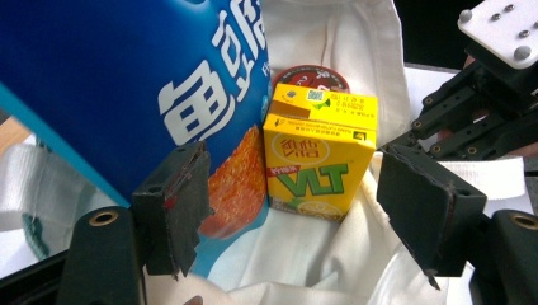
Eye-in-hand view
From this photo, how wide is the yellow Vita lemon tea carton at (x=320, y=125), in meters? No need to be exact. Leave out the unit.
0.06

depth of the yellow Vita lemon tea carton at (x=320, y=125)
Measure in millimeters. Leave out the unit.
156

